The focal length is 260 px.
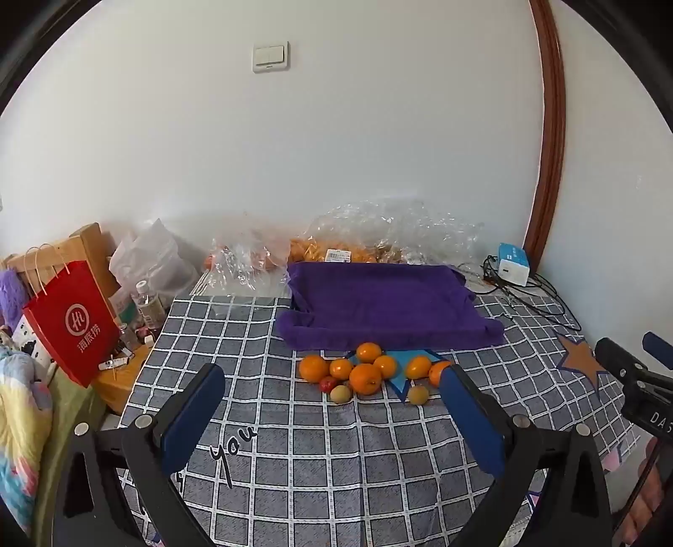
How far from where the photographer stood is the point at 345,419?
28.9 centimetres

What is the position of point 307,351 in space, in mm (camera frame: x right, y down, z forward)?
(-38, 90, 386)

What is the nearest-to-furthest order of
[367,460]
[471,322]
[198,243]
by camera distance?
1. [367,460]
2. [471,322]
3. [198,243]

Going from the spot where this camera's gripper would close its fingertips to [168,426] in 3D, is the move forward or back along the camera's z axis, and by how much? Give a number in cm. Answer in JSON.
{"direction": "back", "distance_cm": 7.0}

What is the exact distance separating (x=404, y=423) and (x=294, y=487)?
152 mm

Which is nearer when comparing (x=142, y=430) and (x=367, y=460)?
(x=142, y=430)

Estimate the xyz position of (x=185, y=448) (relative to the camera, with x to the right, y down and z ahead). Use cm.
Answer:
(-5.0, 5.3, 6.6)

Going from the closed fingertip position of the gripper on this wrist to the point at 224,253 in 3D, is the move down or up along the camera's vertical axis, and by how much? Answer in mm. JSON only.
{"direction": "up", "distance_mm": 115}

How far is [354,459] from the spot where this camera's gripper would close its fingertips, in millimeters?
190

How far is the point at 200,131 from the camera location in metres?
0.503

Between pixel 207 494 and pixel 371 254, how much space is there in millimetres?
560

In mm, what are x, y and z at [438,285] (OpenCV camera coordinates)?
(228, -14, 524)

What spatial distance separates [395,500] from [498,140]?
0.811 m

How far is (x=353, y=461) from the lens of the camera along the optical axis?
9.48 inches

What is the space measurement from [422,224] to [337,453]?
0.534 m

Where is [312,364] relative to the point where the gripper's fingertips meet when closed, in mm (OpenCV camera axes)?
(-26, 60, 202)

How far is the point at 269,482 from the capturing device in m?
0.218

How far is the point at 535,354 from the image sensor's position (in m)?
0.348

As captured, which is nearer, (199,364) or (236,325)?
(199,364)

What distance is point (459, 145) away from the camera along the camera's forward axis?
53.6cm

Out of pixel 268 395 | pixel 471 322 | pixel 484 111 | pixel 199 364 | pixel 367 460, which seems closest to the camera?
pixel 367 460

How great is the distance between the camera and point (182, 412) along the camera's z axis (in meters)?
0.069

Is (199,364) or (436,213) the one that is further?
(436,213)

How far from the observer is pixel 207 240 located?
671 mm

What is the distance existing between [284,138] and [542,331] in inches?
28.51

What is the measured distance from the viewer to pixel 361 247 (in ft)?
1.986

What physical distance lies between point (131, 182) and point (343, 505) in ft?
2.939
